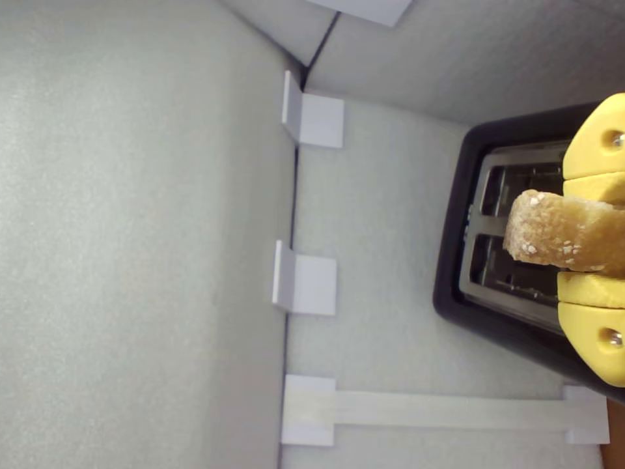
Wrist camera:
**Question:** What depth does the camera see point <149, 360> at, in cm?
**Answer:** 37.7 centimetres

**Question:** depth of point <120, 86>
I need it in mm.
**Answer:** 412 millimetres

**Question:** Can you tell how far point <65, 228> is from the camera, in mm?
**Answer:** 350 millimetres

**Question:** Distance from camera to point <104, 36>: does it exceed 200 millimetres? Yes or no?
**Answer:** yes

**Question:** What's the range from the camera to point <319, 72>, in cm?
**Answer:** 65.7 centimetres

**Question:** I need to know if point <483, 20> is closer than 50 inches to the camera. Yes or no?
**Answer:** yes

